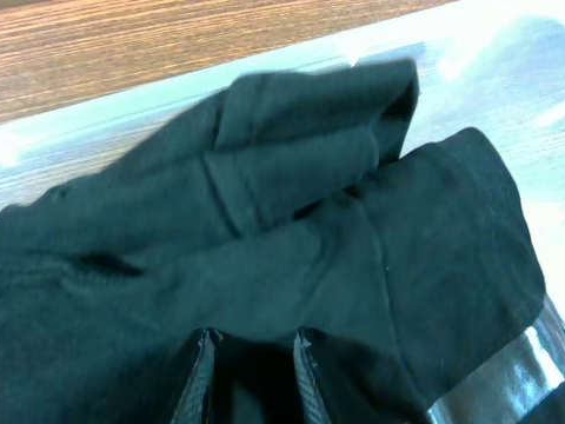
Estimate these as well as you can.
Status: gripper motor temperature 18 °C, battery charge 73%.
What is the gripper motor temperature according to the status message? 18 °C
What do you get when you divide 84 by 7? 12
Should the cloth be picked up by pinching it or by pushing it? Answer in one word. Pinching
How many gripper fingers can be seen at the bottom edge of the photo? Two
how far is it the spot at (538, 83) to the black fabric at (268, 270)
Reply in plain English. The distance of the spot at (538, 83) from the black fabric at (268, 270) is about 224 millimetres.
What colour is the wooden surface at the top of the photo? Brown
